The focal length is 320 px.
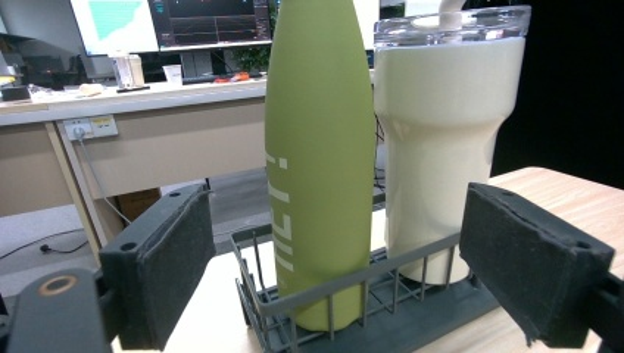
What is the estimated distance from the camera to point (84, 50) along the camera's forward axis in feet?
11.836

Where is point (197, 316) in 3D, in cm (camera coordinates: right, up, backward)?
(-11.3, -13.9, -31.4)

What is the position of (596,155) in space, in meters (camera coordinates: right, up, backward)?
(0.979, 0.074, -1.089)

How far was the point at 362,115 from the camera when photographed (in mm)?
177

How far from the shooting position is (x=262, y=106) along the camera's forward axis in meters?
1.511

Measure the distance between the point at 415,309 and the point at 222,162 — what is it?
1.375 meters

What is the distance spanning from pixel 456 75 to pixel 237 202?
6.351 feet

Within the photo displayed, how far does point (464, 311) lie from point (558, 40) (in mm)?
1240

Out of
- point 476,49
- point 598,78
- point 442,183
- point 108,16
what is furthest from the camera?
point 108,16

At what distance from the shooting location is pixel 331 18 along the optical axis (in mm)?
158

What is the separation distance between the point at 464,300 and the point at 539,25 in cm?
126.5

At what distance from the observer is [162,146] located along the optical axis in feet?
4.592

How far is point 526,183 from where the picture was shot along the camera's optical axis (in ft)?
1.837

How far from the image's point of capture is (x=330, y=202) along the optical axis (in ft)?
0.616

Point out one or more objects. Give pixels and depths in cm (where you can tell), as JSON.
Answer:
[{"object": "dark wire rack", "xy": [408, 258]}, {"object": "green bottle", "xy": [317, 147], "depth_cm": 17.5}, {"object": "cream tumbler", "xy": [440, 147], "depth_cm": 22.2}]

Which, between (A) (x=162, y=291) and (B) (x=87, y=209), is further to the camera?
(B) (x=87, y=209)

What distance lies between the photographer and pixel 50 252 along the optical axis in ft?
5.261

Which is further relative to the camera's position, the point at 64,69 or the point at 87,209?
the point at 64,69
